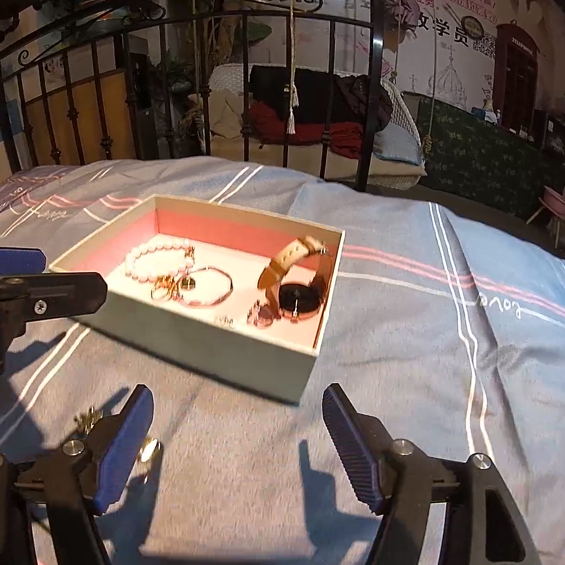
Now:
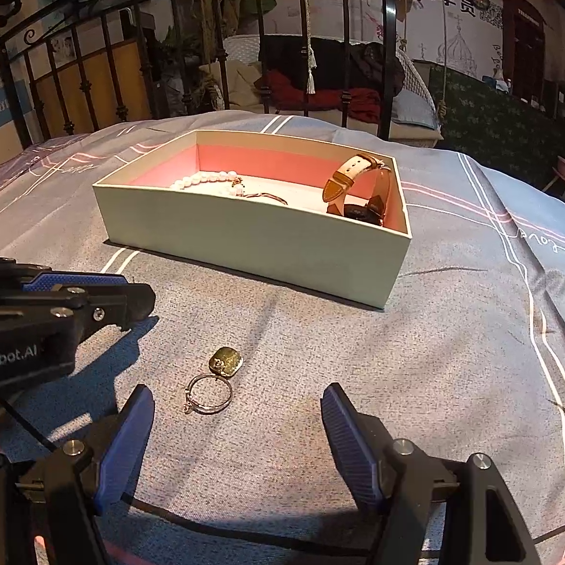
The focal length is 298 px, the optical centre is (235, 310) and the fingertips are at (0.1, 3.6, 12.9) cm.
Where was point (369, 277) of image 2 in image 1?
[282, 379]
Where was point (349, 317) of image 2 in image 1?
[262, 413]
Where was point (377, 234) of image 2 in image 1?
[282, 351]
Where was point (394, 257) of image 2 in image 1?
[302, 367]
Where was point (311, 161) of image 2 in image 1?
[262, 233]
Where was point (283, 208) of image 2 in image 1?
[204, 324]
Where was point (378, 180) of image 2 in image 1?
[321, 261]
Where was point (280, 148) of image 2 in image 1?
[234, 219]
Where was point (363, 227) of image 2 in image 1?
[270, 348]
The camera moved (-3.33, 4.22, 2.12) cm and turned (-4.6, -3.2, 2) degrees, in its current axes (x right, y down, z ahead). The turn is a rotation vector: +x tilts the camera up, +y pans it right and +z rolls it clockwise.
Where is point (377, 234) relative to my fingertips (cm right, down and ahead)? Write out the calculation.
Same point in image 1: (282, 351)
Lens distortion: too large to triangulate
Estimated depth ≈ 12.4 cm
Right of the camera ≈ 6.6 cm
Down from the camera ≈ -3.5 cm
Offset = (right, down, depth) − fingertips = (6.6, -3.5, 12.4) − (0.1, 3.6, 12.9) = (6.5, -7.1, -0.5) cm
If I closed now, would that point be between the fingertips? no
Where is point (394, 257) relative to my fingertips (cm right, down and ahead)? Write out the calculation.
Same point in image 1: (302, 367)
Lens distortion: too large to triangulate
Estimated depth ≈ 12.8 cm
Right of the camera ≈ 7.7 cm
Down from the camera ≈ -2.5 cm
Offset = (right, down, depth) − fingertips = (7.7, -2.5, 12.8) − (0.1, 3.6, 12.9) = (7.6, -6.1, -0.1) cm
If I closed now, would that point be between the fingertips? no
